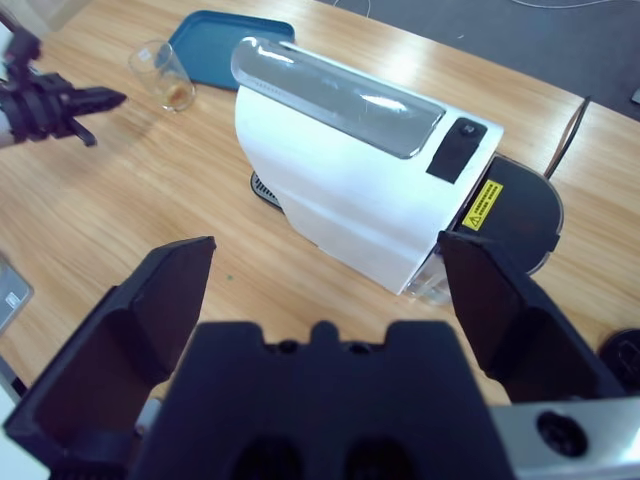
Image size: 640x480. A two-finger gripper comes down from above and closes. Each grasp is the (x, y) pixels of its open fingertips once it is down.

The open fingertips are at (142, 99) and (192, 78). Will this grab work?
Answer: No

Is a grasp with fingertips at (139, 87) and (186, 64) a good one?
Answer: Yes

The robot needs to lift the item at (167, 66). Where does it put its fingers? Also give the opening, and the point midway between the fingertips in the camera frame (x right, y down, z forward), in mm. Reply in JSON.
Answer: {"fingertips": [[137, 88], [185, 59]], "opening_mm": 90, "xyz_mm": [-269, -292, 478]}

